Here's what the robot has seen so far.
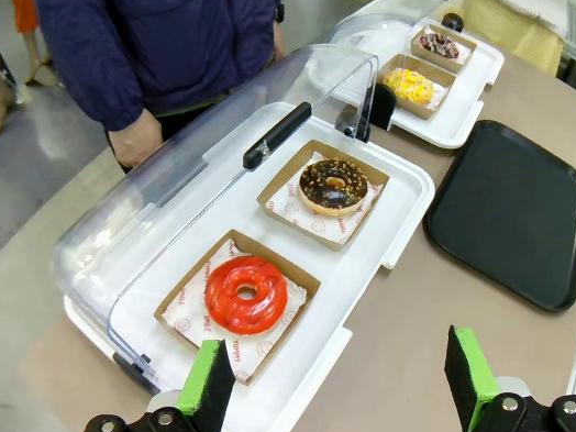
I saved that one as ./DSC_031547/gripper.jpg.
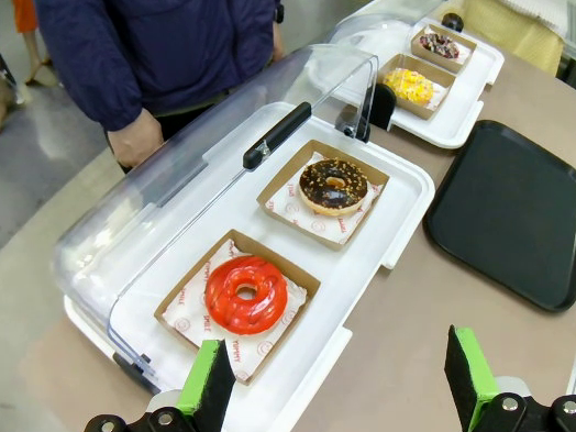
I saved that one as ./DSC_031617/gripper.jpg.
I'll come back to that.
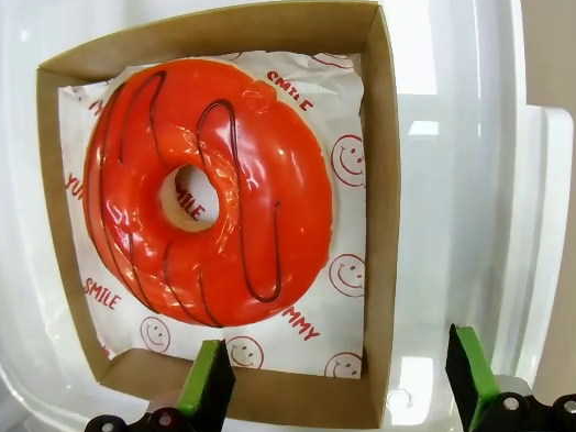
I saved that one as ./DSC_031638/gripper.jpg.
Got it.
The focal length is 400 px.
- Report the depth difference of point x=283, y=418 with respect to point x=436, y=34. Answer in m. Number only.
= 0.023
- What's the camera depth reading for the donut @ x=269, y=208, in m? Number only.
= 0.113
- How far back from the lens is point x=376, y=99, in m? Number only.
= 0.114
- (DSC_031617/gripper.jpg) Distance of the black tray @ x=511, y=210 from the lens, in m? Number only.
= 0.567
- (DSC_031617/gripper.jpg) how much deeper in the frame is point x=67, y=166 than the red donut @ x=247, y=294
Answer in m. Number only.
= 1.288
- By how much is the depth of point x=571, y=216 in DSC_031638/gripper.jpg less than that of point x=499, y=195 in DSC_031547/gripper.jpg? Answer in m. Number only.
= 0.456
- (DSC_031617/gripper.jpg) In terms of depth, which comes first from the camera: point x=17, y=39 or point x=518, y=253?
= point x=518, y=253
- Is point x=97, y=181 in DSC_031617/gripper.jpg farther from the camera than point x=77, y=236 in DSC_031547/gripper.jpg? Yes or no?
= Yes.
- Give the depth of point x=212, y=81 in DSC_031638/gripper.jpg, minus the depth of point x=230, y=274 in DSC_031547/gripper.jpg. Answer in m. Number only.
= -0.322
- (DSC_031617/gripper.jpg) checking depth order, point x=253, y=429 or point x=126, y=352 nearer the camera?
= point x=126, y=352
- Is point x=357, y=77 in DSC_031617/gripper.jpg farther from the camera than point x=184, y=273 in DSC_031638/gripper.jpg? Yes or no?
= Yes.
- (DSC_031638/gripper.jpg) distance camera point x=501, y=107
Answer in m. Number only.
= 0.114
